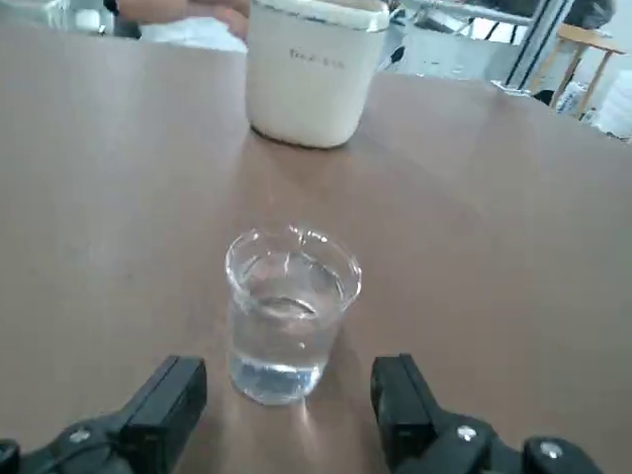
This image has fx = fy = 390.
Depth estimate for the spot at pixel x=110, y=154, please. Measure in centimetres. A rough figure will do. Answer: About 34 centimetres from the camera.
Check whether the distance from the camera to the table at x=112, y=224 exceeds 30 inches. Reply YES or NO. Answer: NO
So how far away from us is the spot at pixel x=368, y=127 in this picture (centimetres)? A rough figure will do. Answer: Depth: 49 centimetres.
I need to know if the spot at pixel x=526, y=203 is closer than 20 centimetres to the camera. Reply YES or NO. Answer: NO
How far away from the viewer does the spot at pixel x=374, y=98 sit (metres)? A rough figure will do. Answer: Its depth is about 0.59 metres.
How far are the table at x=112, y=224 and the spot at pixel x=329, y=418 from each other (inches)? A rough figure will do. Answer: I'd say 8 inches.
